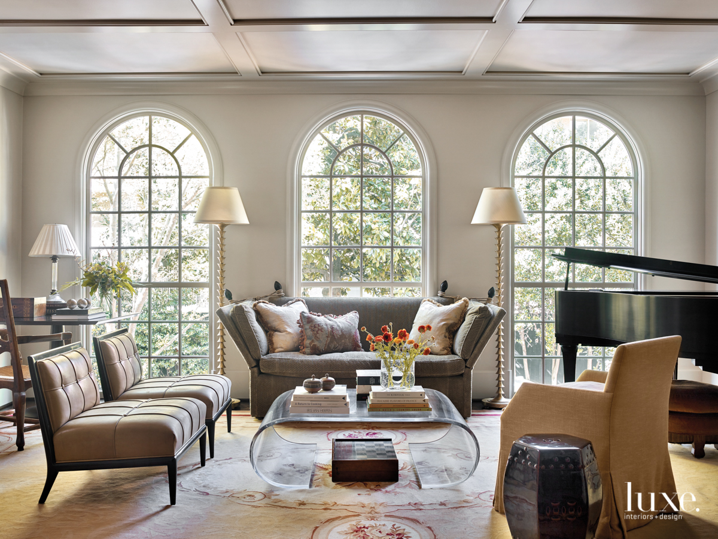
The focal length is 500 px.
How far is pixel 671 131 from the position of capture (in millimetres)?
4832

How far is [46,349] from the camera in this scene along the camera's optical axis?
190 inches

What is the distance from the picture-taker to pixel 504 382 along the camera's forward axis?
4.73 meters

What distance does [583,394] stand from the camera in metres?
2.15

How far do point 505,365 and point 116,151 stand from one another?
14.2 ft

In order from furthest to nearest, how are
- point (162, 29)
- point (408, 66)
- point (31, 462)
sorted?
point (408, 66)
point (162, 29)
point (31, 462)

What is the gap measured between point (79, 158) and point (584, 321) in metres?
4.69

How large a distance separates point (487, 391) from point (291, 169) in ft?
9.21

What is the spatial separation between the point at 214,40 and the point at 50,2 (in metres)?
1.08

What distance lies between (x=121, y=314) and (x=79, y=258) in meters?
0.67

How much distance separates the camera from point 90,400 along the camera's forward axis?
2701 millimetres

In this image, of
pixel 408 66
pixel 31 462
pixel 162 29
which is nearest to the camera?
pixel 31 462

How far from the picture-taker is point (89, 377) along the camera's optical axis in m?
2.79

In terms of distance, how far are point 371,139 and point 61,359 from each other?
335 centimetres

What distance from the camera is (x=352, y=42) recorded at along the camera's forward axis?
3.90 metres

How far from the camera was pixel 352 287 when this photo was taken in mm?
4902

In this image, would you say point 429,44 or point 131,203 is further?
point 131,203

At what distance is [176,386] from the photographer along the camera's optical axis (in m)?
3.11

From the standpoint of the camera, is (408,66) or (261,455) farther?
(408,66)

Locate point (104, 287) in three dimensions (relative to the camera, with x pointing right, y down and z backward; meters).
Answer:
(-2.22, 0.15, -4.36)

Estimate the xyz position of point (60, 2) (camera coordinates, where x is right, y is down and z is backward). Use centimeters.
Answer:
(-196, -175, -328)

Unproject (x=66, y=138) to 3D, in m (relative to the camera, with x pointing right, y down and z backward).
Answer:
(-2.83, -1.27, -4.84)

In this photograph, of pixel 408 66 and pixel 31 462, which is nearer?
pixel 31 462
